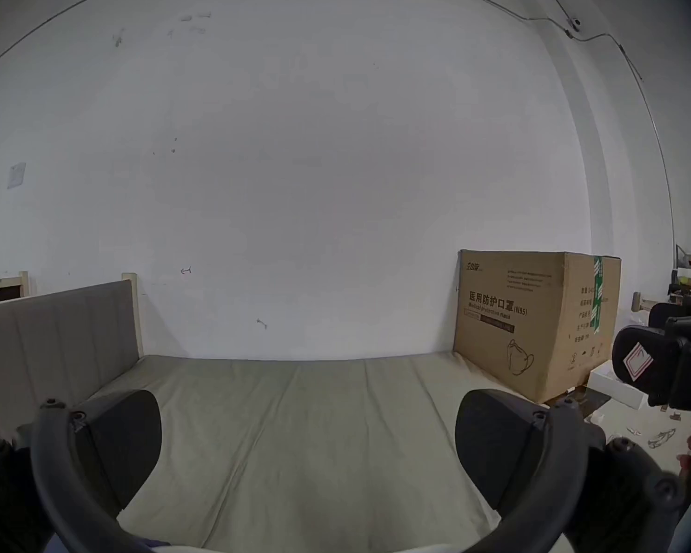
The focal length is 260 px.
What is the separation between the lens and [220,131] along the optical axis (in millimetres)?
957

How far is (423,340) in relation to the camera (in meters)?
1.233

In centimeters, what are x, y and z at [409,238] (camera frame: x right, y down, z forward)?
(29.1, -16.9, 117.4)

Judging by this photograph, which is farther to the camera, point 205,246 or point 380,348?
point 380,348

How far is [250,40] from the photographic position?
92.5 cm

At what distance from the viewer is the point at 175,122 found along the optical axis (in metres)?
0.903

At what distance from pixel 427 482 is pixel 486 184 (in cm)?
133.1

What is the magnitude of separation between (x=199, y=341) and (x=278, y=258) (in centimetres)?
51.5

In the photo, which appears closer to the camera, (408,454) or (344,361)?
(408,454)

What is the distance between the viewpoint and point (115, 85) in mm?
782

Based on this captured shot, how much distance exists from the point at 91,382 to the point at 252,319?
2.280 ft

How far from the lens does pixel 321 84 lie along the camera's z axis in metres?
1.027

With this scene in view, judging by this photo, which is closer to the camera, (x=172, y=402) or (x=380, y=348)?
(x=172, y=402)

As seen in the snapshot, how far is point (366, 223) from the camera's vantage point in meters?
1.128

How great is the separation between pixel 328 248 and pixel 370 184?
13.43 inches

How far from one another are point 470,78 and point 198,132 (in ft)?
4.981

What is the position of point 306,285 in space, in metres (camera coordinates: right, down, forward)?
(-0.164, 0.036, 1.098)

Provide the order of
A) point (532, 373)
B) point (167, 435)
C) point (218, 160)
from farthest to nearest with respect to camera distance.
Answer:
point (218, 160), point (532, 373), point (167, 435)

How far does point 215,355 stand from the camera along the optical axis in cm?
104.2

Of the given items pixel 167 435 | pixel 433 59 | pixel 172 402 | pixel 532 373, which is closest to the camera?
pixel 167 435

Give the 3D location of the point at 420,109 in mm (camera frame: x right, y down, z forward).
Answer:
(399, -821, 1130)

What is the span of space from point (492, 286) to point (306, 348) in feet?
2.733

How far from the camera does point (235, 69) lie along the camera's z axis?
933 millimetres
